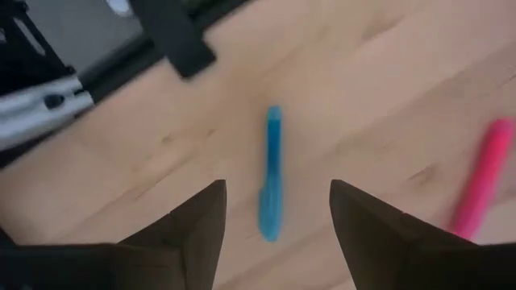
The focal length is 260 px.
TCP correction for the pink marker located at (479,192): Right: 0.139 m, down: 0.034 m
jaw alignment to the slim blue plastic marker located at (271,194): Left: 0.001 m, down: 0.039 m
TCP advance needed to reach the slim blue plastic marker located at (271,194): 0.063 m
